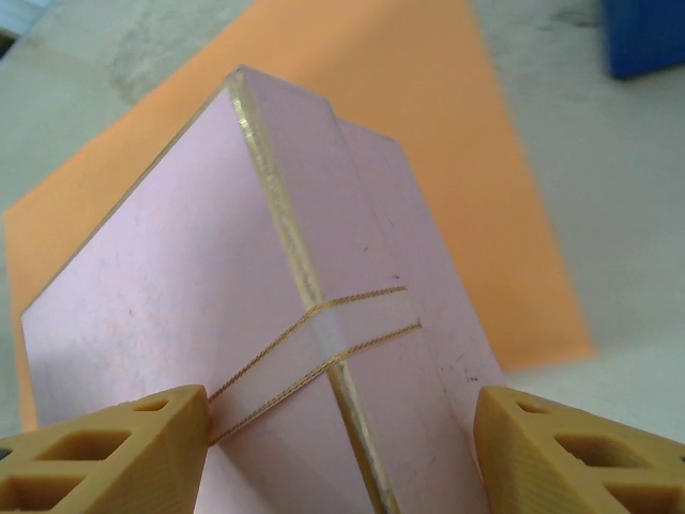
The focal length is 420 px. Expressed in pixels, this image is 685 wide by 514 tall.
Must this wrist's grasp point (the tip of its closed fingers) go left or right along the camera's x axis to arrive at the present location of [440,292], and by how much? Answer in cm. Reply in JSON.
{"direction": "right", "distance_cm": 2.7}

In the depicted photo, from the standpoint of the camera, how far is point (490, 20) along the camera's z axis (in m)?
0.218

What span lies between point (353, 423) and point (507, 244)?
0.162 meters

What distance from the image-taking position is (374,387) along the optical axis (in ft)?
0.257

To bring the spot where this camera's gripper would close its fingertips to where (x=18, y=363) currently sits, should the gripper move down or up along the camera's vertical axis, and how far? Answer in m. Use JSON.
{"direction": "down", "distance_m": 0.091}

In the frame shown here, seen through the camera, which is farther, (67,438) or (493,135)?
(493,135)

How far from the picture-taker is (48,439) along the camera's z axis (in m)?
0.069

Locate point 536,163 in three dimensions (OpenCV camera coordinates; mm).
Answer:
(96, -44, 204)

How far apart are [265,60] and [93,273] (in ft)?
0.739

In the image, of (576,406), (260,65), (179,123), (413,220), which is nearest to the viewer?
(413,220)

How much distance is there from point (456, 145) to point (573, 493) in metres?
0.194

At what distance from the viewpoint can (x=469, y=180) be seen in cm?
22.1

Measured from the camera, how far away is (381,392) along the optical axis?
7.9cm

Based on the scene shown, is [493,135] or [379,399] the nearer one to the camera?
[379,399]

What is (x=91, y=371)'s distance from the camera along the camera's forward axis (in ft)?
0.428

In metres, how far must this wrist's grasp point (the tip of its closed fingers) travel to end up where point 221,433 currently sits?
0.028

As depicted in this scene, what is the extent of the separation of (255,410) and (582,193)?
178 mm

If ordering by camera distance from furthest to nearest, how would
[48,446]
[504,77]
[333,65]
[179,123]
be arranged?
[179,123] > [333,65] > [504,77] > [48,446]

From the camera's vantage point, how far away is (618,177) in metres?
0.186

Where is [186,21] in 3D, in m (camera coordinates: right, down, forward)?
(-0.127, -0.193, 0.347)

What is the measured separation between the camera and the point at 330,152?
10.1cm

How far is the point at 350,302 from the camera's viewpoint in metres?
0.083

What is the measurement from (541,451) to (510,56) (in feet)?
0.673

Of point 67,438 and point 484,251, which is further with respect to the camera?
point 484,251

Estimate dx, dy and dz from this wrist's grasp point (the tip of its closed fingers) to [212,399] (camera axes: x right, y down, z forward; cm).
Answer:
(-3.0, -0.1, 0.2)

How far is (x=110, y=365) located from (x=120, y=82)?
361 millimetres

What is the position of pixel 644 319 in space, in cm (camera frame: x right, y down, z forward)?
(13.1, 2.8, 17.9)
